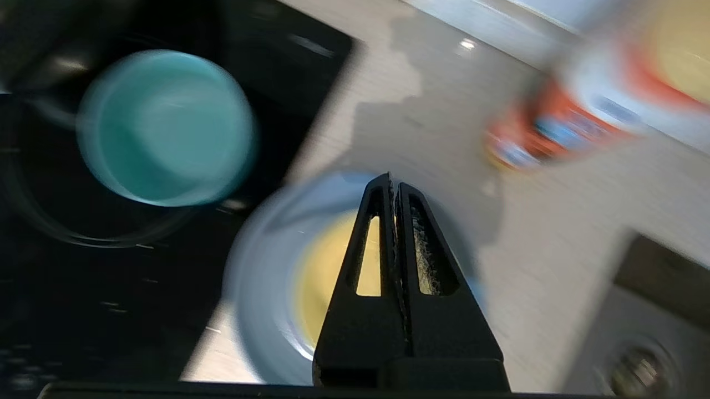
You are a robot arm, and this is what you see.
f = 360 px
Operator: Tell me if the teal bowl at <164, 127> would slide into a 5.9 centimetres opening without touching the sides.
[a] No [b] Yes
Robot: a
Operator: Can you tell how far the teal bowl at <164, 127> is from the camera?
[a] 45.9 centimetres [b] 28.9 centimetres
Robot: b
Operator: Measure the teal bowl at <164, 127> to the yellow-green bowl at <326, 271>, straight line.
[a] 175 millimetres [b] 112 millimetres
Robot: a
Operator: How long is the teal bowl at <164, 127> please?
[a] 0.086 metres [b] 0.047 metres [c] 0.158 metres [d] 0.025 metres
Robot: c
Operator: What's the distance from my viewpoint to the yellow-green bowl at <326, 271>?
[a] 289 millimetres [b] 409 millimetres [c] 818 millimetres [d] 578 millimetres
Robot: a
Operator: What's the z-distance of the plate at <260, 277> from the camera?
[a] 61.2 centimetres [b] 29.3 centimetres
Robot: b
